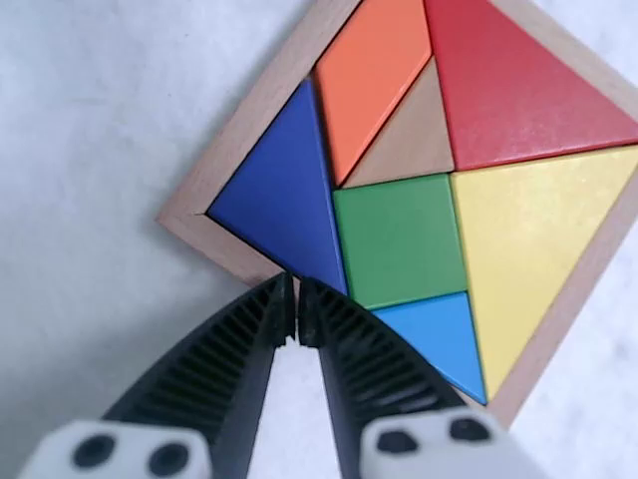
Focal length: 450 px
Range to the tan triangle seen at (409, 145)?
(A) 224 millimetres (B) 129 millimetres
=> (B)
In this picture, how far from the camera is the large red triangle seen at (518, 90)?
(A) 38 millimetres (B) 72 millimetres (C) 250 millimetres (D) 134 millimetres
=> (D)
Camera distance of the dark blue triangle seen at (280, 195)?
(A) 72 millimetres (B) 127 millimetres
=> (B)
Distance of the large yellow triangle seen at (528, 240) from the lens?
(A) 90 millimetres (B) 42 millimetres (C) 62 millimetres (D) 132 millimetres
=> (D)
